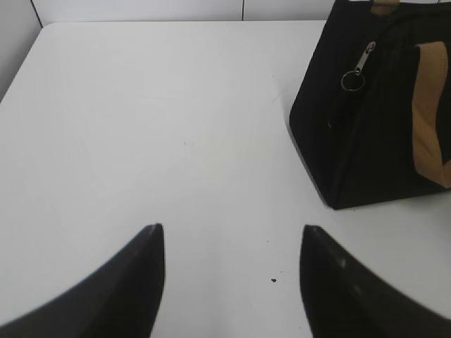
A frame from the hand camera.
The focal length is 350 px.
- Which way is the zipper seen at (359, 67) from the gripper, left or right?
= right
- How far must the jaws travel forward to reach the level of the zipper seen at (359, 67) (inches)? Digits only.
= 9.9
- The zipper seen at (359, 67): how far above or below the gripper axis, as the wrist camera sees it (inches)? Digits only. Use signs: + is down.
= -1.4
